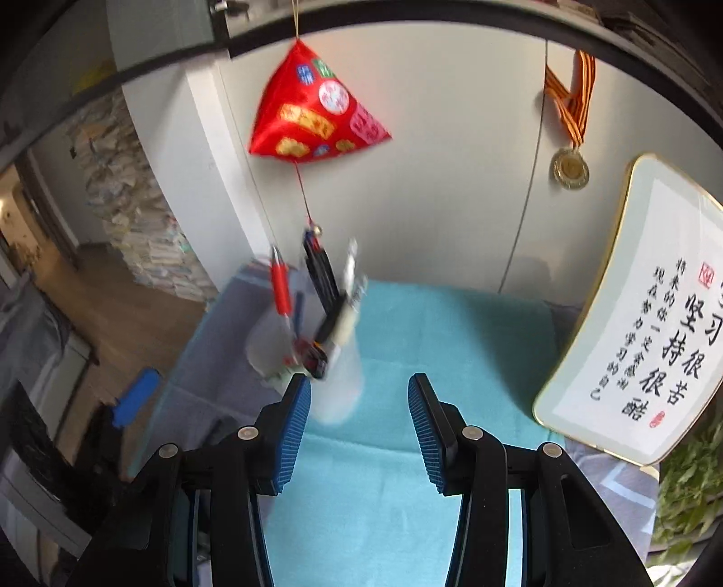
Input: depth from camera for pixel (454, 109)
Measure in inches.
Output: 12.0 in
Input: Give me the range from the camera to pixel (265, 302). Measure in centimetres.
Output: 33.3 cm
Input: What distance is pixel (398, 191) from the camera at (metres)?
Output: 0.443 m
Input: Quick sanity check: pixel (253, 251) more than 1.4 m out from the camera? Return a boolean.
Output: false
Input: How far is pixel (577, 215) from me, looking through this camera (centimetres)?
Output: 34.9 cm
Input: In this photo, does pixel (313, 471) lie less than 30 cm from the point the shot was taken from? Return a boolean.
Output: true
